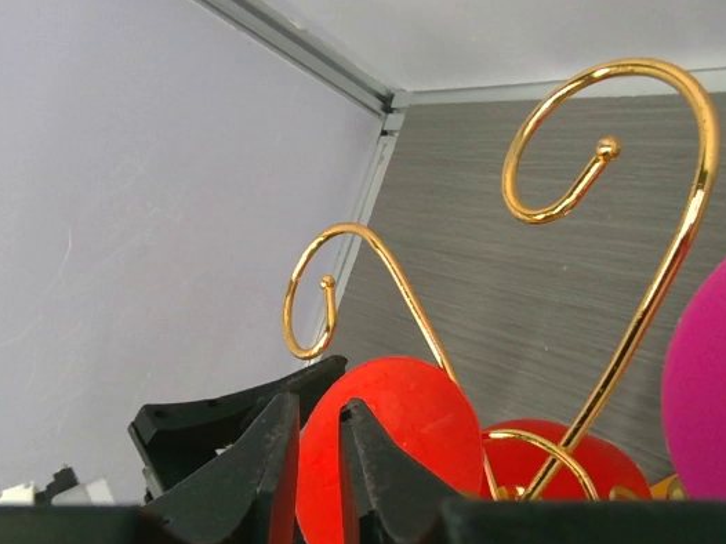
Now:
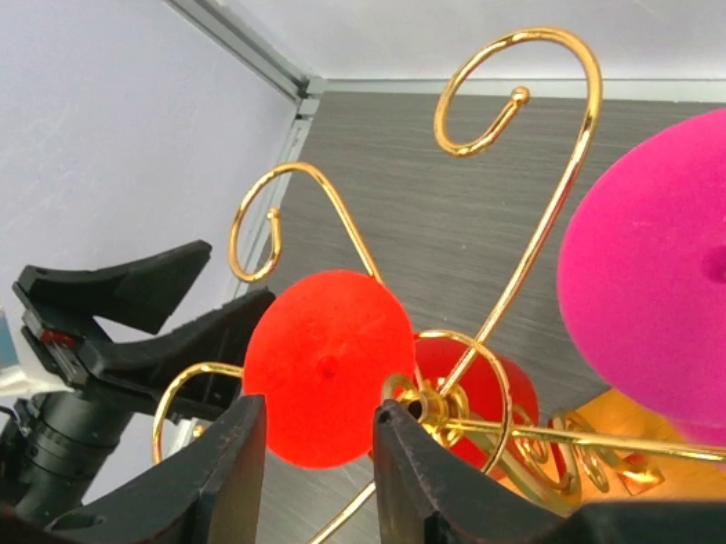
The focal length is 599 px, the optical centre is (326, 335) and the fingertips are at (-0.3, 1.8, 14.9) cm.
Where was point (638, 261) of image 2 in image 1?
out of view
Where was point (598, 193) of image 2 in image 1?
[720, 286]
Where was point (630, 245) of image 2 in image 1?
out of view
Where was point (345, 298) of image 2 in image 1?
[409, 388]
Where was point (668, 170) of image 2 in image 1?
out of view
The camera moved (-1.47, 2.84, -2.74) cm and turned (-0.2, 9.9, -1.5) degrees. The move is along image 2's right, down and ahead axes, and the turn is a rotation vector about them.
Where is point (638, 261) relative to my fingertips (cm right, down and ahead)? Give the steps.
Same point in image 1: out of view, so can't triangulate
Depth ~ 14.7 cm
Right of the camera = (x - centre x) * depth / focal length = (638 - 326) * 14.7 / 599 = 7.7 cm
Down from the camera = (y - centre y) * depth / focal length = (261 - 335) * 14.7 / 599 = -1.8 cm
Offset = (right, down, depth) - fingertips = (7.7, -1.8, 14.7) - (-0.3, 1.8, 14.9) = (8.0, -3.6, -0.2) cm
Would the fingertips close on that exact spot? no
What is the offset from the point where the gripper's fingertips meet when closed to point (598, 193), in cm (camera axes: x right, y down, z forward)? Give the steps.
Same point in image 1: (720, 286)
Lens distortion: small
Corrected for the turn = (720, 286) rotated by (0.2, -9.9, 1.5) degrees = (587, 297)
Shift in y = 297 - 193 = 104 px
Pixels from centre = 297 - 335 = -38 px
Depth = (focal length * move down - pixels from centre * move ahead) / shift = (599 * 2.84 - (-38) * (-2.74)) / 104 = (1701.16 - 104.12) / 104 = 1597.04 / 104 = 15.4 cm
Right of the camera = (x - centre x) * depth / focal length = (598 - 326) * 15.4 / 599 = 7.0 cm
Down from the camera = (y - centre y) * depth / focal length = (193 - 335) * 15.4 / 599 = -3.7 cm
Offset = (right, down, depth) - fingertips = (7.0, -3.7, 15.4) - (-0.3, 1.8, 14.9) = (7.3, -5.5, 0.5) cm
Would the fingertips close on that exact spot? no
